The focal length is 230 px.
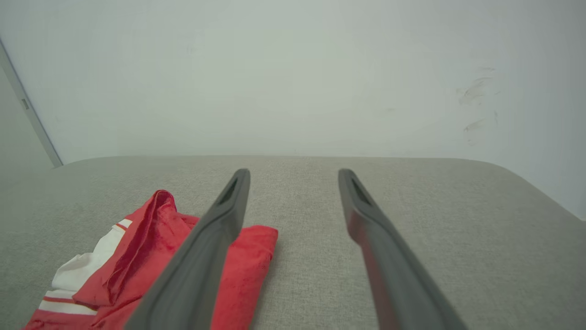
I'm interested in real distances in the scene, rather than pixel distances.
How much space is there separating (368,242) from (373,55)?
584mm

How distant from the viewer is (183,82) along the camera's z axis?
66.5cm

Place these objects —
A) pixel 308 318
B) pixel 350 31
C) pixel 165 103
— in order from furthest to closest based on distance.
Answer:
pixel 165 103
pixel 350 31
pixel 308 318

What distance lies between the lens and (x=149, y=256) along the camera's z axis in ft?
0.720

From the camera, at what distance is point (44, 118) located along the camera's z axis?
2.709 feet

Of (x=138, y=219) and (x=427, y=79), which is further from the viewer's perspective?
(x=427, y=79)

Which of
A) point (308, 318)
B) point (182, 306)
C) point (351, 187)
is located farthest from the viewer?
point (308, 318)

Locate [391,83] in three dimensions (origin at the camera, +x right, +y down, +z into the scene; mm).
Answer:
(255, -198, 568)

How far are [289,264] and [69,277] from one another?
230 mm

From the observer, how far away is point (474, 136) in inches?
22.85

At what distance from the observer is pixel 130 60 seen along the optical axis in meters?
0.669

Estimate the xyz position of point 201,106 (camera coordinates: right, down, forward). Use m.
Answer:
(-0.275, -0.169, 0.686)

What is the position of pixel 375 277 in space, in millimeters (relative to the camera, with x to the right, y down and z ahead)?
(26, 36, 68)

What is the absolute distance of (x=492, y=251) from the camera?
24.2 cm

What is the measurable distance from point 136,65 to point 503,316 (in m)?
0.924

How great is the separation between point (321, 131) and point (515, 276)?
1.654ft

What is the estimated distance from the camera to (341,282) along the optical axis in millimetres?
222

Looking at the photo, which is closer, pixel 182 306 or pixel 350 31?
pixel 182 306

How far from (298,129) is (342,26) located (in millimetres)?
281

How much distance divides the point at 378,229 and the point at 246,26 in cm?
63.7

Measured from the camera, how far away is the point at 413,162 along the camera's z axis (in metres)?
0.459

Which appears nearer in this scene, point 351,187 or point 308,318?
point 351,187

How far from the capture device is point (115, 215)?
1.114 feet
